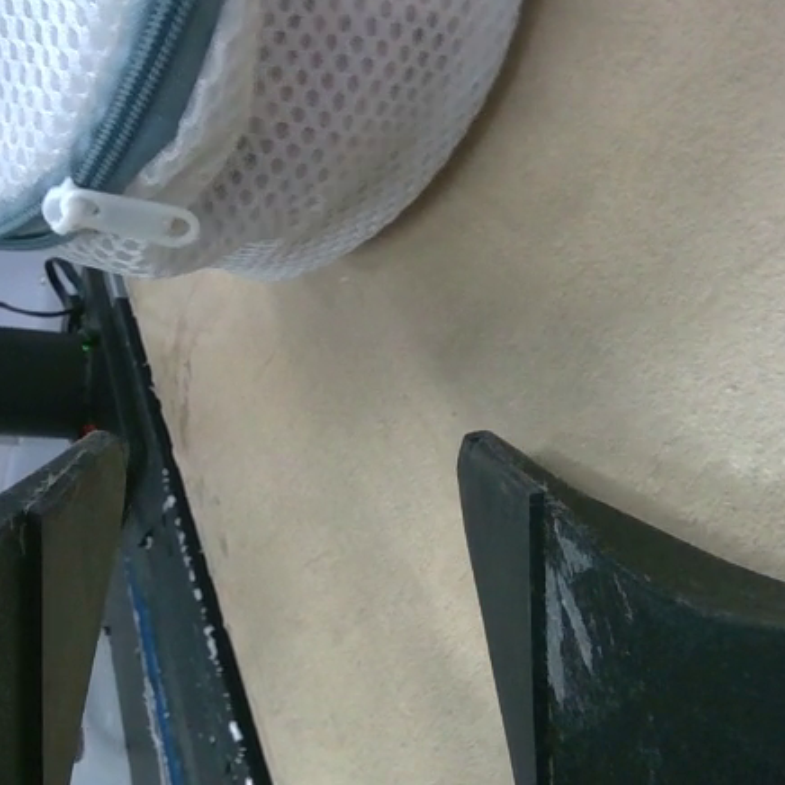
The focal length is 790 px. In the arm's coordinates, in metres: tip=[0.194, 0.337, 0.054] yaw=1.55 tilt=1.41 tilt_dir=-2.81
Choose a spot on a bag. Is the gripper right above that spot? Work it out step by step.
Bag: pixel (159, 99)
Going straight down, the gripper lands at: (468, 460)
Offset right in the picture ≈ 0.033 m, ignoring height (the point only appears left of the landing spot because of the viewpoint)
Offset up in the picture ≈ 0.045 m
Picture right, in the arm's axes = (cos(yaw), sin(yaw)) = (cos(1.55), sin(1.55)) = (0.021, 1.000)
Picture up, in the arm's axes = (-sin(yaw), cos(yaw)) = (-1.000, 0.021)
Move = offset right · picture right + offset up · picture up = 0.033 · (0.021, 1.000) + 0.045 · (-1.000, 0.021) = (-0.044, 0.034) m
Goal = tip + move = (0.194, 0.337) + (-0.044, 0.034) = (0.150, 0.371) m
Distance to move = √((-0.044)² + 0.034²) = 0.056 m
Lined up (within 0.02 m)? 0.056 ≥ 0.02, so no
